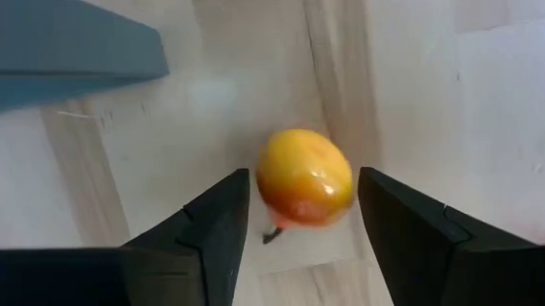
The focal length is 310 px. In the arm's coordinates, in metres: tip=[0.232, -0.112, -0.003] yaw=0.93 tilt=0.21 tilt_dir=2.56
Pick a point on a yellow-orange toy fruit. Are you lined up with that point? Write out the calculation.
Yellow-orange toy fruit: pixel (305, 176)
Going straight down, the gripper lands at: (311, 184)
Error right in the picture ~ -0.003 m
Error up in the picture ~ 0.008 m
Picture right, in the arm's axes = (cos(yaw), sin(yaw)) = (cos(0.93), sin(0.93)) = (0.598, 0.802)
Picture up, in the arm's axes = (-sin(yaw), cos(yaw)) = (-0.802, 0.598)
Move = error right * picture right + error up * picture up = -0.003 * (0.598, 0.802) + 0.008 * (-0.802, 0.598) = (-0.008, 0.002) m
Goal = tip + move = (0.232, -0.112) + (-0.008, 0.002) = (0.224, -0.110) m
Distance to move = sqrt((-0.008)**2 + 0.002**2) = 0.008 m
Lined up (within 0.02 m)? 0.008 < 0.02, so yes
